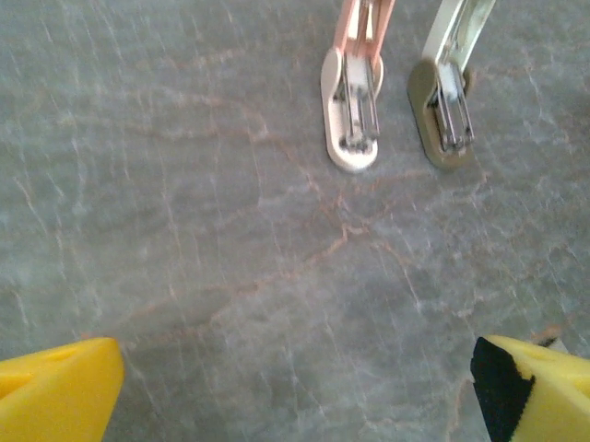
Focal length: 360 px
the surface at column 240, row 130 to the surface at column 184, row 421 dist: 13.6 centimetres
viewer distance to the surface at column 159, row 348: 14.7 centimetres
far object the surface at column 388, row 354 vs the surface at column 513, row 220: the surface at column 513, row 220
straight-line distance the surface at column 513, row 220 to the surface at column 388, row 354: 12.0 centimetres
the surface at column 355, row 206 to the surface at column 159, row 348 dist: 11.6 centimetres
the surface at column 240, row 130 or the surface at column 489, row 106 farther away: the surface at column 489, row 106
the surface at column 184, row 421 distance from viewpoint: 14.2 centimetres
